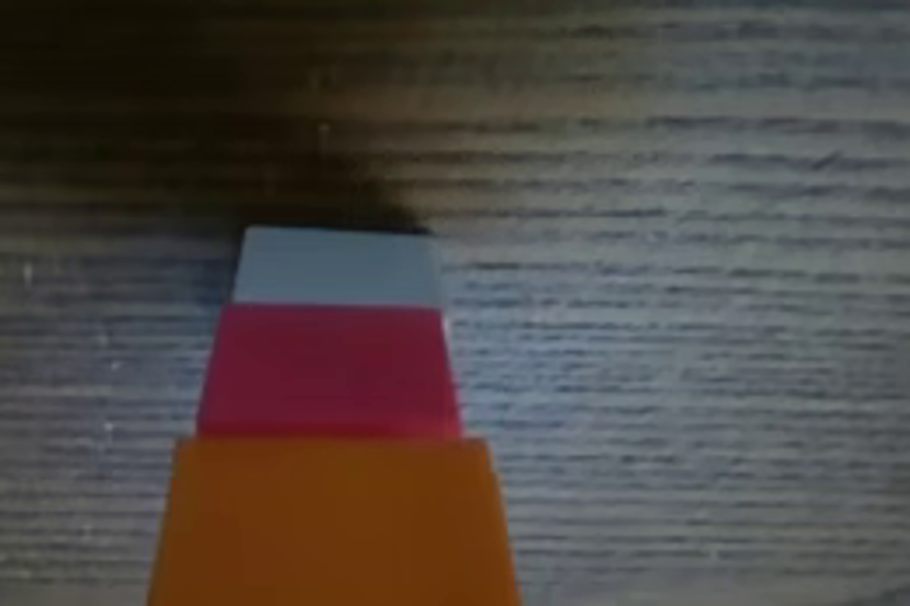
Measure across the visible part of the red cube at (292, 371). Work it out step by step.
True size ≈ 2.4 cm
Edge pixels: (208, 371), (449, 371)
Size in the image = 449 - 208 = 241 px
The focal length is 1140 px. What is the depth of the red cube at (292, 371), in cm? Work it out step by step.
Depth = focal length * true size / size in the image = 1140 * 2.4 / 241 = 11.4 cm
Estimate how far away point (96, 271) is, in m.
0.158
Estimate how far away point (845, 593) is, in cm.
18.1
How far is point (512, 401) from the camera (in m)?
0.166
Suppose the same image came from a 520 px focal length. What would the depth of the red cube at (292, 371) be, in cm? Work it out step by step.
Depth = focal length * true size / size in the image = 520 * 2.4 / 241 = 5.2 cm
